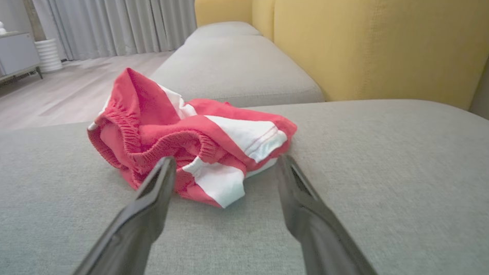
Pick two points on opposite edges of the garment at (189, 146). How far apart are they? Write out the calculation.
Real span ~ 18.1 cm
Edges: (97, 117), (262, 169)
Apparent span = sqrt((262 - 97)**2 + (169 - 117)**2) = 173 px
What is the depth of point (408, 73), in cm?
55.7
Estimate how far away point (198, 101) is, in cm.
29.2
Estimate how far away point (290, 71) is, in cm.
76.5
